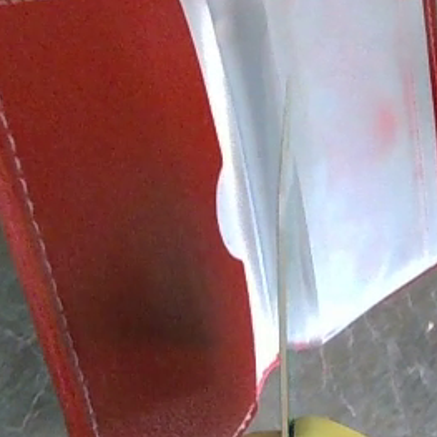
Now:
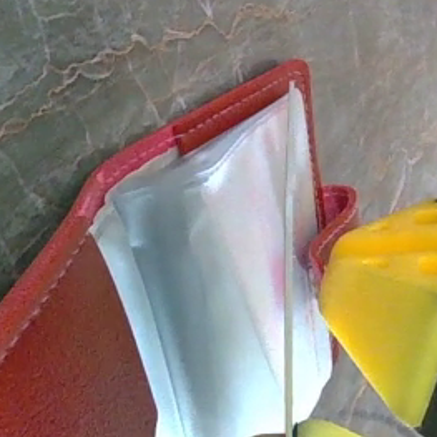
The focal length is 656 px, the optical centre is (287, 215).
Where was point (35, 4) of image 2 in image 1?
out of view
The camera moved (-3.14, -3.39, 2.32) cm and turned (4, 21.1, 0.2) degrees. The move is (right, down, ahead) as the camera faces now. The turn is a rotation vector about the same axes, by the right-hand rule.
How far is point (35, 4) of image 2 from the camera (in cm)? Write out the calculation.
Same point in image 1: out of view, so can't triangulate
Depth ≈ 10.5 cm
